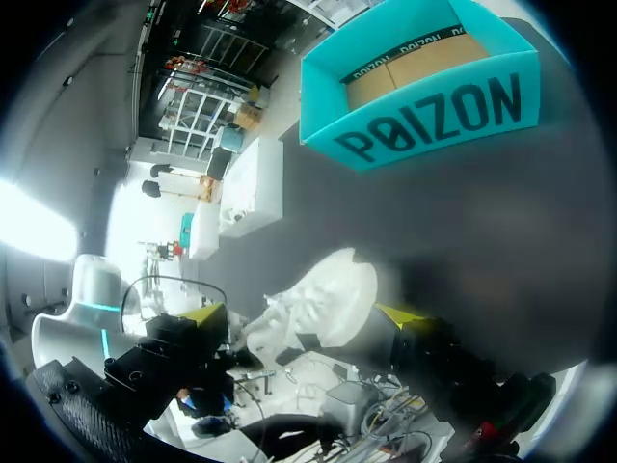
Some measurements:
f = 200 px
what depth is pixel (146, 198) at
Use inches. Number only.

139

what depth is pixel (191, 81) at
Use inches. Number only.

81

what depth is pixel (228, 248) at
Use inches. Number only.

40

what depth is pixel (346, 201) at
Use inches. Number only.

17

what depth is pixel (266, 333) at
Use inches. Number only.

10

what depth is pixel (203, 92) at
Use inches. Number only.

92

